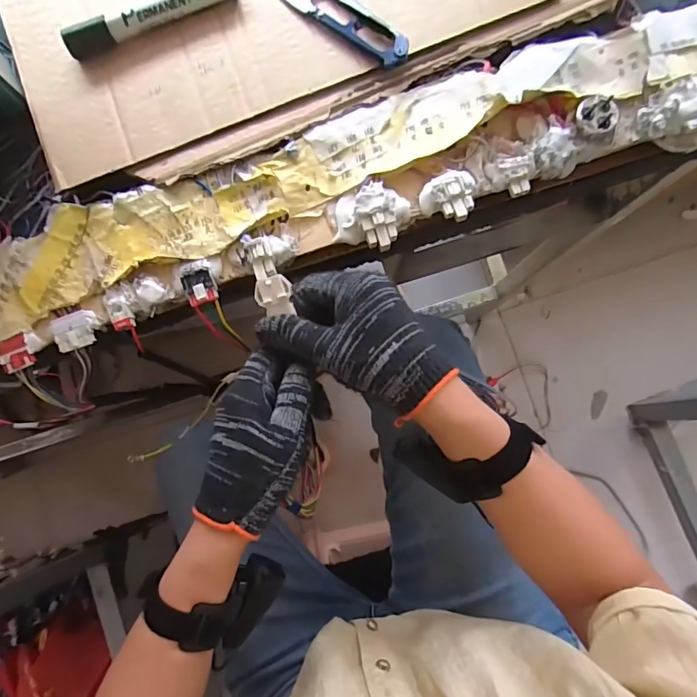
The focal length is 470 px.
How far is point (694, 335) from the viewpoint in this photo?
110.8 centimetres

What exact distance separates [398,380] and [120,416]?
2.621ft

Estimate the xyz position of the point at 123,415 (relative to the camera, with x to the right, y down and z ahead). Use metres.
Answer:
(-0.461, 0.141, 0.908)

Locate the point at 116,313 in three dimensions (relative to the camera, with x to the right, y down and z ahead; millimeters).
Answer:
(-167, -24, 326)

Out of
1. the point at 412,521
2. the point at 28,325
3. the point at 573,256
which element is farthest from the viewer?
the point at 573,256

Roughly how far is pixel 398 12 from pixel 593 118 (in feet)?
0.51

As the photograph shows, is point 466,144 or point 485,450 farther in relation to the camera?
point 466,144

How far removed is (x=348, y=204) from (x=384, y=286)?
2.75 inches

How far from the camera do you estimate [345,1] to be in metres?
0.36

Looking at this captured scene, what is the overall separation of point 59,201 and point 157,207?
0.07 meters

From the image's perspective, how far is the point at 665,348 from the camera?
111.4 cm

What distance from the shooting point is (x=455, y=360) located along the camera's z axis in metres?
0.45

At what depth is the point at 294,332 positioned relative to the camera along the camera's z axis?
31.3cm

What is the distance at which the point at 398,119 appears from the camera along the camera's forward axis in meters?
0.35

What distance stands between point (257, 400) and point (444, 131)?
0.23 meters

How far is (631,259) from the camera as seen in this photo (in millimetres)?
1111

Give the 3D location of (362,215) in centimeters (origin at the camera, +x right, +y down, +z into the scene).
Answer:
(0.8, -8.7, 32.5)

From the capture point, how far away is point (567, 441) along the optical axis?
1071mm

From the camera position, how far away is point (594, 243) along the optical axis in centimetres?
107.1

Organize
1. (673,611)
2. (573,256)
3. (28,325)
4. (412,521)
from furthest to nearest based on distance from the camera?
(573,256) → (412,521) → (28,325) → (673,611)

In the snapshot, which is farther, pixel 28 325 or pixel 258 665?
pixel 258 665

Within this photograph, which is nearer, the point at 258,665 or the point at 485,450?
the point at 485,450
